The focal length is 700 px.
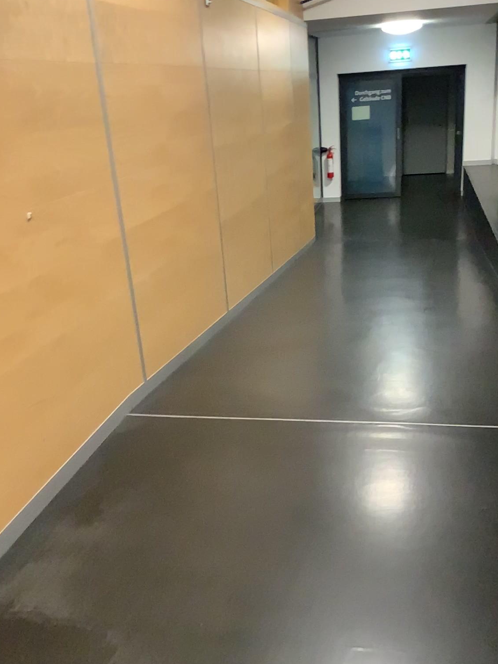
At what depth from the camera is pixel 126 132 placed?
3397mm

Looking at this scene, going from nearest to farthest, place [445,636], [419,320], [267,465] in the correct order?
[445,636] < [267,465] < [419,320]

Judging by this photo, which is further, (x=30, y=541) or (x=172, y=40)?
(x=172, y=40)

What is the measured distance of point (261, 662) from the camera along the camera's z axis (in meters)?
1.80

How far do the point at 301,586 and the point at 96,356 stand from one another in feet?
4.84

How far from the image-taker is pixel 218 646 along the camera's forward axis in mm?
1874

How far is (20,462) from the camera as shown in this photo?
2512mm

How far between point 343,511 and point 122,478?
901 millimetres

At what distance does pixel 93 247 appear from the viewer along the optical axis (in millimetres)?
3067

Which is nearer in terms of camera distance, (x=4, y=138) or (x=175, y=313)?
(x=4, y=138)

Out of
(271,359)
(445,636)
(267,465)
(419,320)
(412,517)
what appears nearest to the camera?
(445,636)

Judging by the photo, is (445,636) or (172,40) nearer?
(445,636)

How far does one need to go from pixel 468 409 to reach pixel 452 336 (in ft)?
3.57

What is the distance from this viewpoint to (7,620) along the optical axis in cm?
204

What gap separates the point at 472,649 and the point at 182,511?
112cm

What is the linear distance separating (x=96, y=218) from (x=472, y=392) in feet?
6.27

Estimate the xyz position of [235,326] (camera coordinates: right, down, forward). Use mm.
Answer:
(-95, -33, 4779)

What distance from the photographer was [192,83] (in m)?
4.51

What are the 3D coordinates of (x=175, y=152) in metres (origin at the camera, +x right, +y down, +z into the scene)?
(-0.43, -1.06, 4.18)

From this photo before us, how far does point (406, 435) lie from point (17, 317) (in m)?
1.62

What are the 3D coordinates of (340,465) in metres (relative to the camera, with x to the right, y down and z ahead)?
(0.36, 0.53, 2.74)

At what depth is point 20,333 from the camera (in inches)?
98.4

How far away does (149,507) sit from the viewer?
8.38 feet
